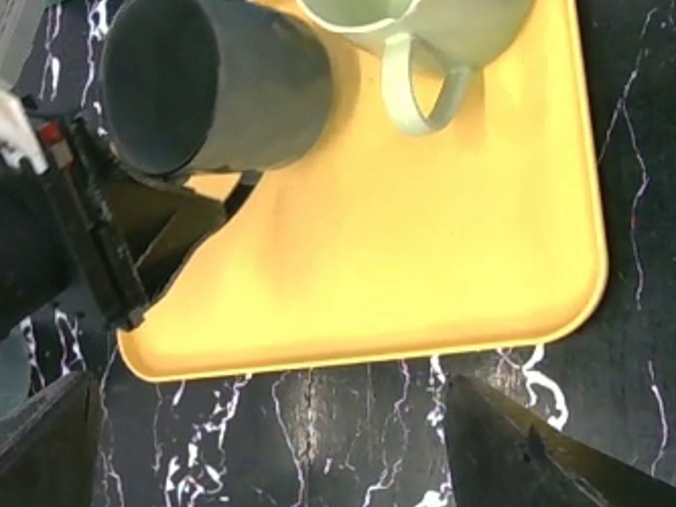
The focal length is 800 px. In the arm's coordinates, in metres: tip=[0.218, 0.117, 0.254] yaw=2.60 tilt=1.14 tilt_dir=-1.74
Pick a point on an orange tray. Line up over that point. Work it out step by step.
Orange tray: at (386, 248)
Where the gripper would land: (629, 393)
Gap right in the image: about -0.114 m
Gap up in the image: about 0.076 m
Image right, in the arm's axes = (cos(yaw), sin(yaw)) = (cos(2.60), sin(2.60)) = (-0.857, 0.516)
Image up, in the arm's axes = (-sin(yaw), cos(yaw)) = (-0.516, -0.857)
Move = gap right * image right + gap up * image up = -0.114 * (-0.857, 0.516) + 0.076 * (-0.516, -0.857) = (0.058, -0.124) m
Goal = tip + move = (0.218, 0.117) + (0.058, -0.124) = (0.276, -0.007) m
Distance to move = sqrt(0.058^2 + (-0.124)^2) = 0.137 m
Lined up before the move (within 0.02 m)? 0.137 >= 0.02, so no
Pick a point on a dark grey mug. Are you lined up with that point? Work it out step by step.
Dark grey mug: at (252, 102)
Where the gripper would land: (629, 393)
Gap right in the image: about -0.130 m
Gap up in the image: about 0.133 m
Image right, in the arm's axes = (cos(yaw), sin(yaw)) = (cos(2.60), sin(2.60)) = (-0.857, 0.516)
Image up, in the arm's axes = (-sin(yaw), cos(yaw)) = (-0.516, -0.857)
Move = gap right * image right + gap up * image up = -0.130 * (-0.857, 0.516) + 0.133 * (-0.516, -0.857) = (0.043, -0.181) m
Goal = tip + move = (0.218, 0.117) + (0.043, -0.181) = (0.261, -0.064) m
Distance to move = sqrt(0.043^2 + (-0.181)^2) = 0.186 m
Lined up (within 0.02 m)? 0.186 >= 0.02, so no
